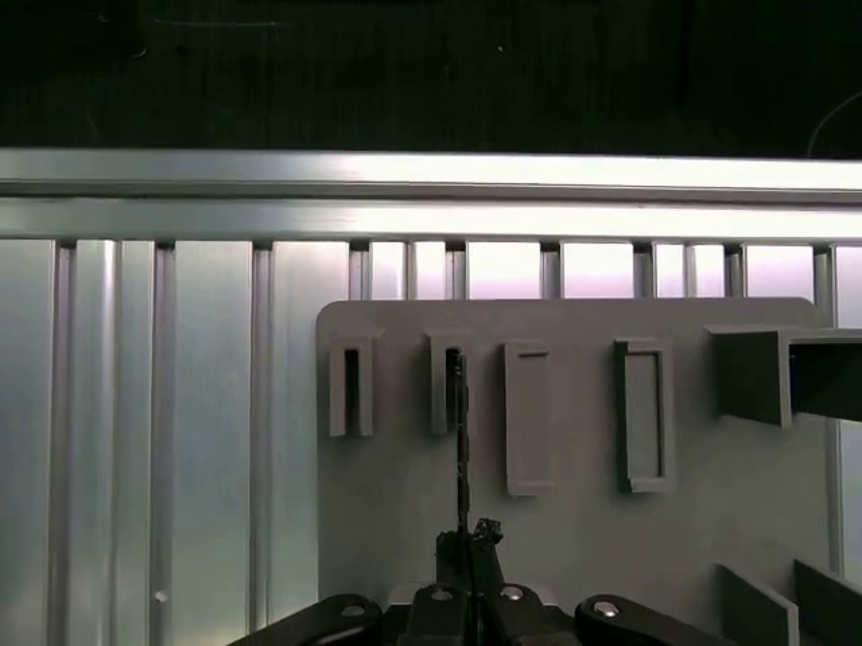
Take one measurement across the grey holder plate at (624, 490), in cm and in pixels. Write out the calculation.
True size ≈ 20.8 cm
Opposite edges: (319, 467), (825, 464)
Apparent size = √((825 − 319)² + (467 − 464)²) = 506 px
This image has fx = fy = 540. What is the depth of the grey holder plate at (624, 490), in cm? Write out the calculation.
Distance from the camera = focal length × true size ÷ apparent size = 540 × 20.8 ÷ 506 = 22.2 cm
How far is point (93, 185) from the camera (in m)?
0.214
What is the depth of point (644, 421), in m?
0.206
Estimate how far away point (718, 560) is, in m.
0.214
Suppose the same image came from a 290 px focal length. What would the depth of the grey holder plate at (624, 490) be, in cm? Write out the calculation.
Distance from the camera = focal length × true size ÷ apparent size = 290 × 20.8 ÷ 506 = 11.9 cm
